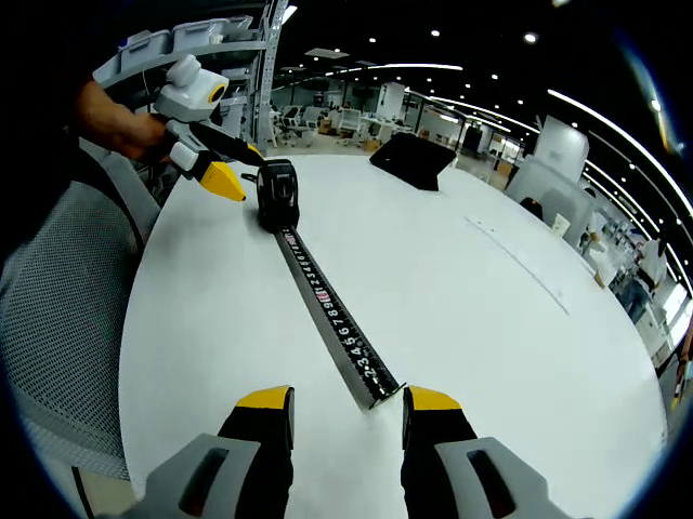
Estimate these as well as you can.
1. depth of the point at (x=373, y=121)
around 3.832 m
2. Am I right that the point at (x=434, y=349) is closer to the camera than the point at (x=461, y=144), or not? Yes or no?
yes
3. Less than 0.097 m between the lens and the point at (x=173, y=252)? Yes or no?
no
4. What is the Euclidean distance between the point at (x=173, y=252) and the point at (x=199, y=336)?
around 0.135 m
